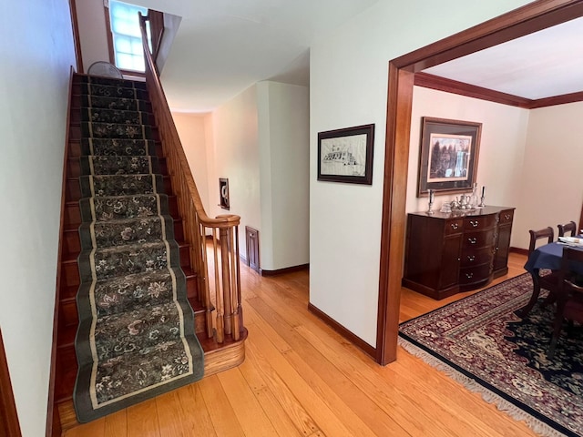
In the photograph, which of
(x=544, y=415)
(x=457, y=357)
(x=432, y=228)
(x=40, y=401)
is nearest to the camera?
(x=40, y=401)

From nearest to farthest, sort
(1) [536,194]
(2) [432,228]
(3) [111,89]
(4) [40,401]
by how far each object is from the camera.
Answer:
1. (4) [40,401]
2. (2) [432,228]
3. (3) [111,89]
4. (1) [536,194]

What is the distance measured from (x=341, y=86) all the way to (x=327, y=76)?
204 millimetres

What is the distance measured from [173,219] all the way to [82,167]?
1.09 metres

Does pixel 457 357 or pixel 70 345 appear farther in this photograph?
pixel 457 357

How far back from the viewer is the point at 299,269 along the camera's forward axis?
4.10 meters

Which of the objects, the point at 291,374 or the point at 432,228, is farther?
the point at 432,228

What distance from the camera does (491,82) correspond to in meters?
3.35

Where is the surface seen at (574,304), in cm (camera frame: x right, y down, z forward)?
(201, 61, 203)

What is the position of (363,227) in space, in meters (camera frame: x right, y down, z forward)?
(0.54, 0.07, 2.18)

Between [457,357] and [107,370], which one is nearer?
[107,370]

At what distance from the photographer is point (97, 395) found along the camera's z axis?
166 centimetres

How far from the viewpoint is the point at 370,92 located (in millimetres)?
1987

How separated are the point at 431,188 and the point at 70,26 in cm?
518

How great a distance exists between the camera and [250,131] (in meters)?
3.81

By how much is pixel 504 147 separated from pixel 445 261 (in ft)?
7.75

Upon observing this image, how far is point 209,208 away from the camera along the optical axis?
593 centimetres

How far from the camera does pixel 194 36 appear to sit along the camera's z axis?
2.27 m

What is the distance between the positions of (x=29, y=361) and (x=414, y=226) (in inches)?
131

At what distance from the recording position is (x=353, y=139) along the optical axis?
2152 millimetres

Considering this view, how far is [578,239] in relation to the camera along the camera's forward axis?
2574 millimetres

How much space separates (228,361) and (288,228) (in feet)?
6.80

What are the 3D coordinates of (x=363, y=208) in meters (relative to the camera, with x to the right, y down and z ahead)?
(0.54, -0.08, 2.16)
